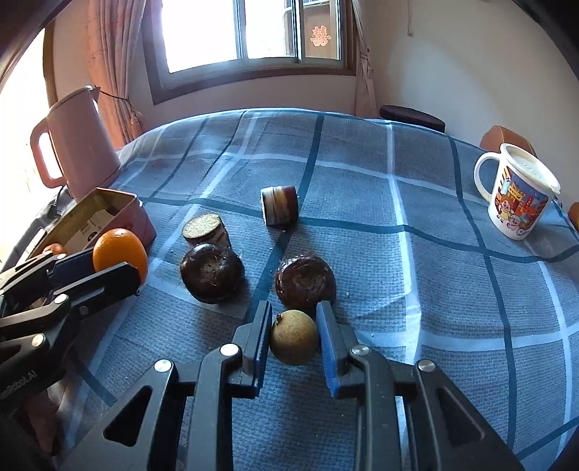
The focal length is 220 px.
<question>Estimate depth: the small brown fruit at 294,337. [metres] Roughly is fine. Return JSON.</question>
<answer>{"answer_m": 0.10}</answer>
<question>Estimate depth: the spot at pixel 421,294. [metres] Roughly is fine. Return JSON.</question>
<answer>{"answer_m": 0.13}</answer>
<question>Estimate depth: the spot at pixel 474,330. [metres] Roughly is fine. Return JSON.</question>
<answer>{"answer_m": 0.11}</answer>
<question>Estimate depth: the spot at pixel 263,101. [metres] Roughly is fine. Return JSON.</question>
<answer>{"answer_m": 1.23}</answer>
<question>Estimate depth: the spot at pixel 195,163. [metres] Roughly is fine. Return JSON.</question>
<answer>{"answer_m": 0.29}</answer>
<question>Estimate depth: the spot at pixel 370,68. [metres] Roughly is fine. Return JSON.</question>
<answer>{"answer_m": 1.52}</answer>
